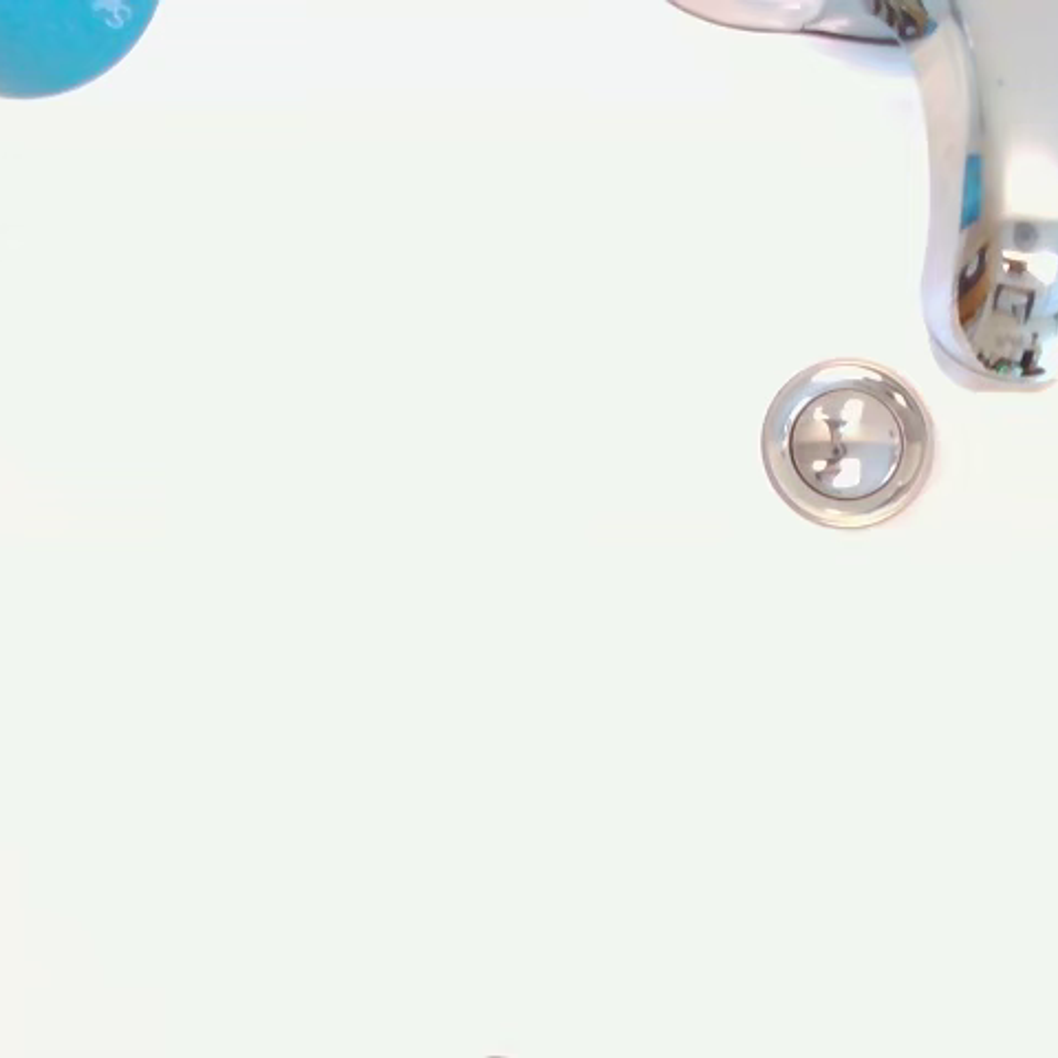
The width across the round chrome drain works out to 5.8 centimeters.
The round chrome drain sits 45.2 centimeters from the camera.
